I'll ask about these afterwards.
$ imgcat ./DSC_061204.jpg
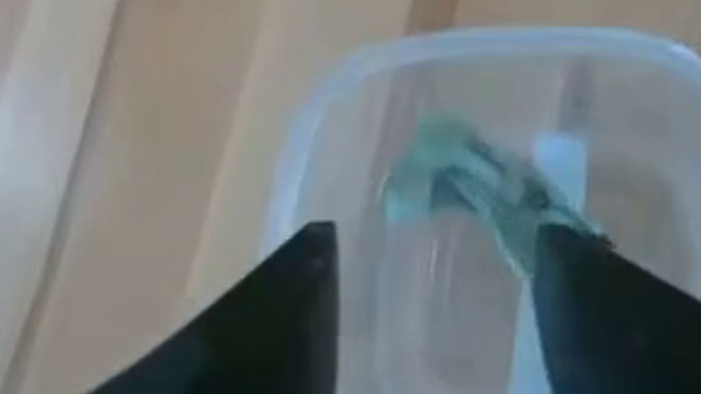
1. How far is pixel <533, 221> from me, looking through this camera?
Depth: 6.8 inches.
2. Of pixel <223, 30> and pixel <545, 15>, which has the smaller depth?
Looks like pixel <545, 15>.
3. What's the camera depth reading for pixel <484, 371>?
That's 7.0 inches.
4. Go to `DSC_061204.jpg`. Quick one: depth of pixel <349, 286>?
Around 7.5 inches.
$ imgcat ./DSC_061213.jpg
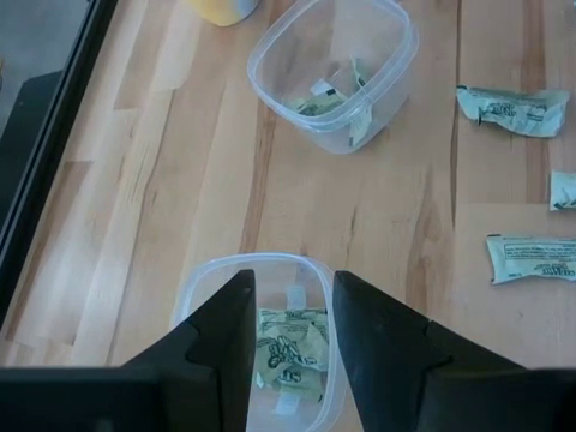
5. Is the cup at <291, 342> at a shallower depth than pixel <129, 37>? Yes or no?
yes
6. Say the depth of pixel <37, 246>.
Around 13.5 inches.
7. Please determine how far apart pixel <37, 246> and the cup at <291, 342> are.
I'd say 10.8 inches.
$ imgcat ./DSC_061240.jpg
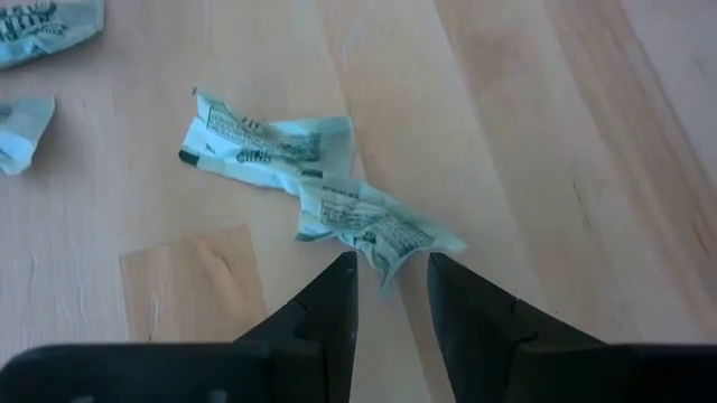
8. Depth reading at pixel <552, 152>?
Maybe 5.3 inches.
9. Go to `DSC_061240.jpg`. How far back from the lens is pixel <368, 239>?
The camera is 4.5 inches from pixel <368, 239>.
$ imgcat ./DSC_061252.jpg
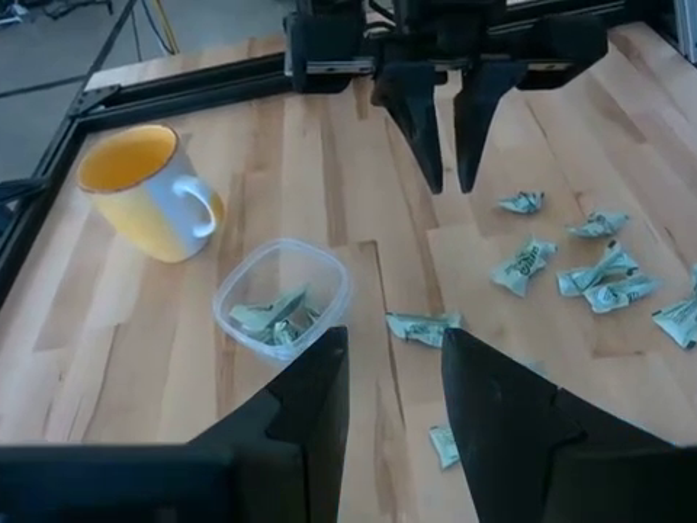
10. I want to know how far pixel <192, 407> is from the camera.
About 13.4 inches from the camera.
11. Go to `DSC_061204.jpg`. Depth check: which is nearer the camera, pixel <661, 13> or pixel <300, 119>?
Pixel <661, 13>, it seems.
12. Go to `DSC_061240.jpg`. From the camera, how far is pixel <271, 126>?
The camera is 4.7 inches from pixel <271, 126>.
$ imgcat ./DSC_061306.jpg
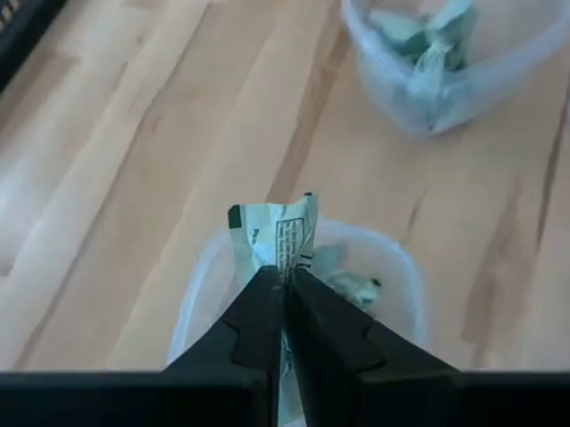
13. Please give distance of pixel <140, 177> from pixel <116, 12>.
Approximately 6.1 inches.
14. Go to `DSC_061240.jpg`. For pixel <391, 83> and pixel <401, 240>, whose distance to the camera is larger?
Pixel <391, 83> is further away.
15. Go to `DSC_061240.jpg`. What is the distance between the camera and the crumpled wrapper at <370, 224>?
Roughly 4.5 inches from the viewpoint.
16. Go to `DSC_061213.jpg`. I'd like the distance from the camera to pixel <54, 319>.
12.0 inches, roughly.
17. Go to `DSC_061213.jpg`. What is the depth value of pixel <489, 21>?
Roughly 9.9 inches from the viewpoint.
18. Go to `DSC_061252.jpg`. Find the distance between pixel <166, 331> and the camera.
Looks like 15.3 inches.
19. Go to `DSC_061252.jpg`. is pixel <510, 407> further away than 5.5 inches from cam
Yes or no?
no
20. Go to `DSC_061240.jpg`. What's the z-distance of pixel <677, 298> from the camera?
Close to 4.9 inches.
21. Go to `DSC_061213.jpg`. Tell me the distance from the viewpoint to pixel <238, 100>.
12.2 inches, roughly.
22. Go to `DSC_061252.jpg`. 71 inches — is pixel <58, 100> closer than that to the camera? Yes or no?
no
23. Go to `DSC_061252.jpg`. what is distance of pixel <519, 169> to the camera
17.2 inches or so.
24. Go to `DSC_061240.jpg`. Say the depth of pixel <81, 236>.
It's about 4.7 inches away.
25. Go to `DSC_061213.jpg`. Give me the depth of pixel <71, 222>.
The depth is 13.3 inches.
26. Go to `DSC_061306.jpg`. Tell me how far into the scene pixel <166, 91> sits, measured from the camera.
Depth: 10.6 inches.
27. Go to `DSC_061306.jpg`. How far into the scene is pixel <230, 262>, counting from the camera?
I'd say 8.5 inches.
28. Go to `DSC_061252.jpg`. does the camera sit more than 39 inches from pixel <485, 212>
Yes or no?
no
